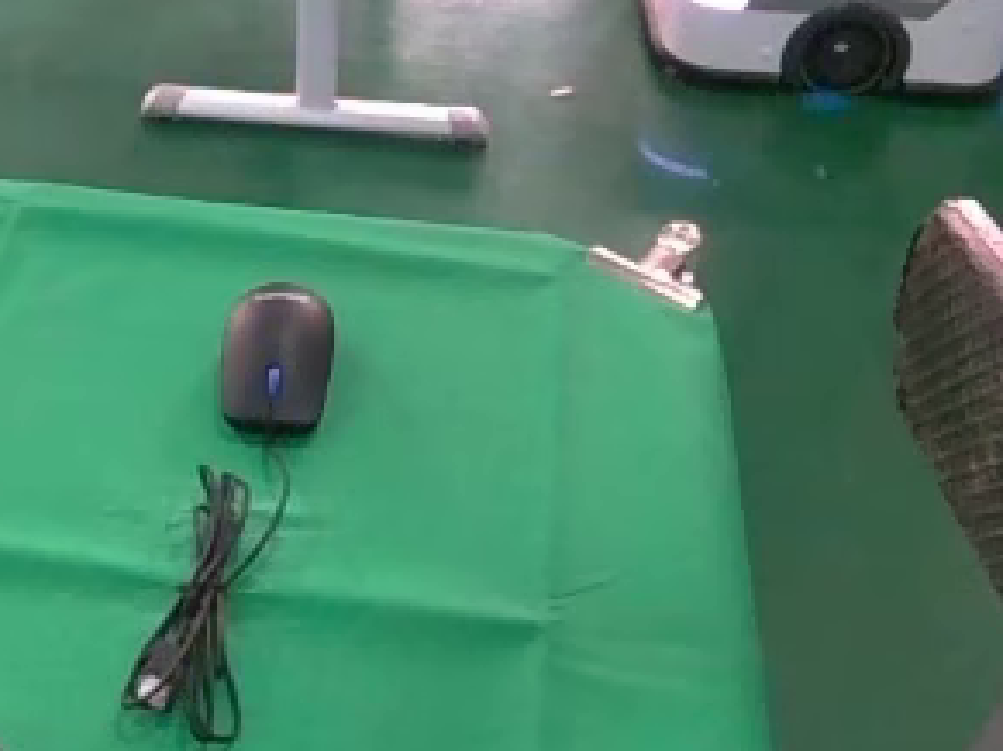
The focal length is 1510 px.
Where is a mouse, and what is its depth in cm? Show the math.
Position in the image: (280, 325)
Edges: (277, 284), (277, 435)
Span in pixels = 435 - 284 = 151 px
True span ≈ 8.4 cm
Distance from the camera = focal length * true span / span in pixels = 1510 * 8.4 / 151 = 84.0 cm
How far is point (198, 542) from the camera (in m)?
0.720
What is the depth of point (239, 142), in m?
2.305
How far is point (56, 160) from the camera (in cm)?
224.5
